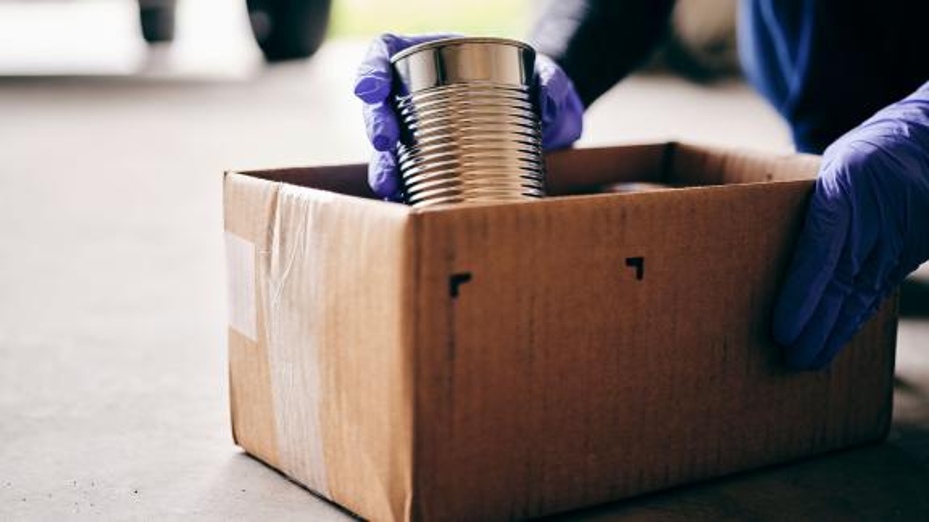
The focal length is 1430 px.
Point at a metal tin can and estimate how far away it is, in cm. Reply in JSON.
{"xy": [468, 121], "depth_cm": 74.3}
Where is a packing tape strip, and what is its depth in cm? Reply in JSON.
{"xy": [294, 340], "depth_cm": 74.0}
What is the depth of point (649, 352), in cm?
73.8
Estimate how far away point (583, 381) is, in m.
0.721
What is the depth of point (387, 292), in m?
0.672
